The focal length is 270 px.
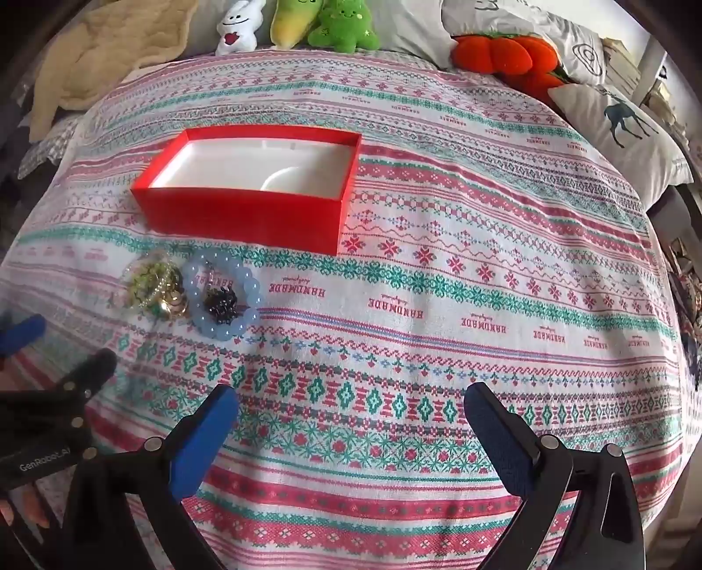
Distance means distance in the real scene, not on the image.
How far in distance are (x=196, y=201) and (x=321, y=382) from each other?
15.3cm

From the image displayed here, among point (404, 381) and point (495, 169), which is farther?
point (495, 169)

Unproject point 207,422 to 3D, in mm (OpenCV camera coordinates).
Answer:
(-47, 38, 73)

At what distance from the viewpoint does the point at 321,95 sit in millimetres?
285

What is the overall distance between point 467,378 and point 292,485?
0.405 ft

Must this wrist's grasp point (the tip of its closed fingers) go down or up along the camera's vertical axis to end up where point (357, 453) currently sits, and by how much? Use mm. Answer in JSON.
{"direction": "down", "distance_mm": 44}

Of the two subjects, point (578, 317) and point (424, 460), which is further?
point (578, 317)

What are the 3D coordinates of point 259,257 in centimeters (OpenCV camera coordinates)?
(-6.7, -3.5, 18.5)

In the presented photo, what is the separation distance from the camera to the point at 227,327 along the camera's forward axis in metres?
0.15

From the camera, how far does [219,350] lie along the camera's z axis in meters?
0.15

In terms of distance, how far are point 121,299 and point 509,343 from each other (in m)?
0.30

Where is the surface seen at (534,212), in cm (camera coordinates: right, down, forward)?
(20.9, -10.7, 24.5)

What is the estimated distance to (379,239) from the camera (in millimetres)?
198

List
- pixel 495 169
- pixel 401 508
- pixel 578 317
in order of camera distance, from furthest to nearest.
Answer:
1. pixel 495 169
2. pixel 578 317
3. pixel 401 508

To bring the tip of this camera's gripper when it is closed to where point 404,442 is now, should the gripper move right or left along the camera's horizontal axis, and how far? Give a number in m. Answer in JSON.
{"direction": "right", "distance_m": 0.029}

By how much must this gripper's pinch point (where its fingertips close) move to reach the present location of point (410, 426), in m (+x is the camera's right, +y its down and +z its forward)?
(0.033, 0.033, 0.013)

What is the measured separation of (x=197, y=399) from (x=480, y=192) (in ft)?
0.99

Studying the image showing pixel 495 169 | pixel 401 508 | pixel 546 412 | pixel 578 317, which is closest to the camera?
pixel 401 508

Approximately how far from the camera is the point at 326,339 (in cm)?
16.3

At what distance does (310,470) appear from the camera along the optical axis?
0.12 metres

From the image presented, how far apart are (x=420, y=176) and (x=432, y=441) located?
0.736ft

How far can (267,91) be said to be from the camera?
288 mm

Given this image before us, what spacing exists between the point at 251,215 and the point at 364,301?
0.10 metres

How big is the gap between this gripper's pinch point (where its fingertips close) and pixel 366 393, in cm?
2.6

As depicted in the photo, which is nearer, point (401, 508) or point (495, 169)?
point (401, 508)

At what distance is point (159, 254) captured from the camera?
0.585 ft

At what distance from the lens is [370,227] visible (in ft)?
0.66
